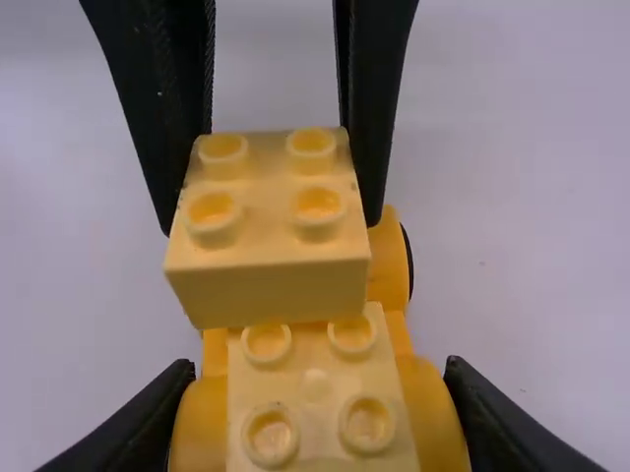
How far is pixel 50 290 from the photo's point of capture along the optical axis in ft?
0.413

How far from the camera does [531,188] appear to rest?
15.5 cm

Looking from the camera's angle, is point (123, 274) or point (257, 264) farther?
point (123, 274)

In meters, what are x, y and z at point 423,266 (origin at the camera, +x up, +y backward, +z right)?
(-0.009, -0.132, 0.037)

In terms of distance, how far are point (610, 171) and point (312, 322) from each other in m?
0.158

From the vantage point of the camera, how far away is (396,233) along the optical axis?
97 mm

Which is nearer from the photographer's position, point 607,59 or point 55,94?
point 55,94

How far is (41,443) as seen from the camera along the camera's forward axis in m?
0.099

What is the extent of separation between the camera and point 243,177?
2.91 inches

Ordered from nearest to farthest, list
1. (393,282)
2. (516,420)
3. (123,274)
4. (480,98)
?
(516,420)
(393,282)
(123,274)
(480,98)

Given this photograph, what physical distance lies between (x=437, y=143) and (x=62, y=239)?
0.155 meters

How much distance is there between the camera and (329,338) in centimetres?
7.2

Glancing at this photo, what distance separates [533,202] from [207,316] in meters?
0.134

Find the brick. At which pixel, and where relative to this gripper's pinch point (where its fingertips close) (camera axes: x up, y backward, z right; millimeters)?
(269, 288), offset (27, 28, -9)

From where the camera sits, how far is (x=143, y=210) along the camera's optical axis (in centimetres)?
14.7

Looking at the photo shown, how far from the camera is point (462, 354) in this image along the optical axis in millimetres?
114

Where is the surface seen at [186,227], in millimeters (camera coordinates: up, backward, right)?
(2, -65, -22)

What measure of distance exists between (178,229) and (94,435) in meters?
0.035
